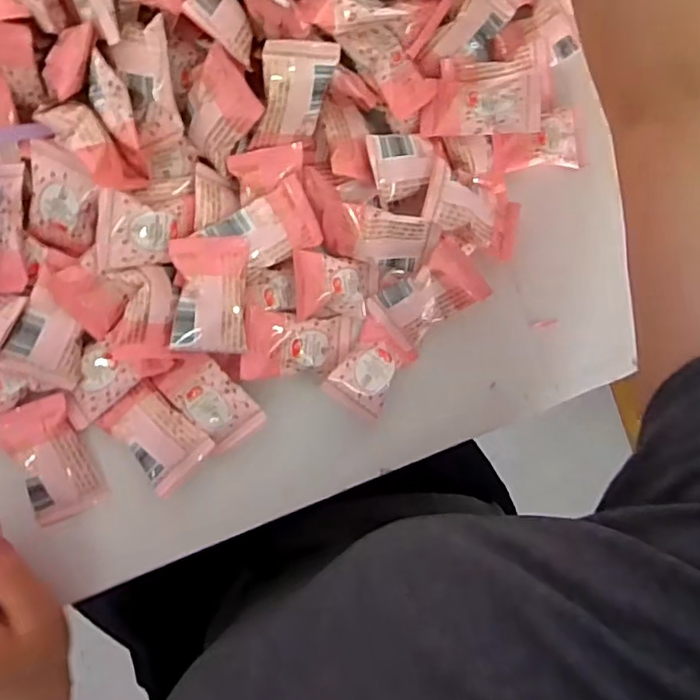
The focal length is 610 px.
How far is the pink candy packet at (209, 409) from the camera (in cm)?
35.2
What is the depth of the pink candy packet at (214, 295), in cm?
33.4
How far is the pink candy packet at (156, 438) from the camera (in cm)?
35.3
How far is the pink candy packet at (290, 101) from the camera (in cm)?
32.2
